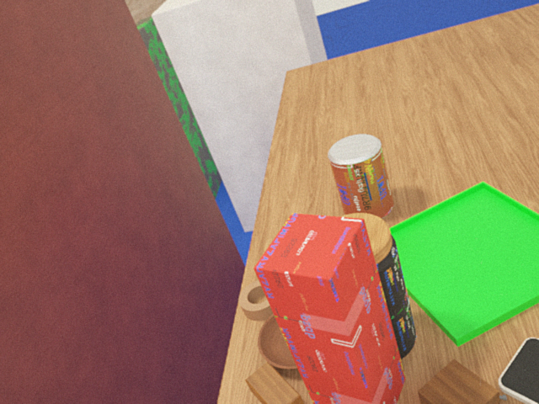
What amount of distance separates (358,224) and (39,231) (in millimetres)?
638

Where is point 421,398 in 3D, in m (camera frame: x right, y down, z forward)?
(0.134, 0.173, 0.442)

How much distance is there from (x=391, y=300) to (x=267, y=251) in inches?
5.90

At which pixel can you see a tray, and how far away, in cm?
[471,261], 60.1 cm

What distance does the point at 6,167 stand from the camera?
0.795 meters

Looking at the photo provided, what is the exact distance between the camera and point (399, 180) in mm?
784

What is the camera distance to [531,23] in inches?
43.68

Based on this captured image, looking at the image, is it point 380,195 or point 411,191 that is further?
point 411,191

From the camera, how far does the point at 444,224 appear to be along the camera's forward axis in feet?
2.189

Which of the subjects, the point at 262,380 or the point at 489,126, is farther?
the point at 489,126

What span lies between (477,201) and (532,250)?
0.116 meters

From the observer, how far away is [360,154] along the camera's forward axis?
667 mm

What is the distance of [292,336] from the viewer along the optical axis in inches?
16.66

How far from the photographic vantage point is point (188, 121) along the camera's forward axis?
238.6cm

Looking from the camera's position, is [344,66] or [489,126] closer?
[489,126]

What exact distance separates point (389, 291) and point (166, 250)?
867 mm

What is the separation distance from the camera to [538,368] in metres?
0.464

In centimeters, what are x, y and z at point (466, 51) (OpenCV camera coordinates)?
(43.0, -32.7, 109.3)
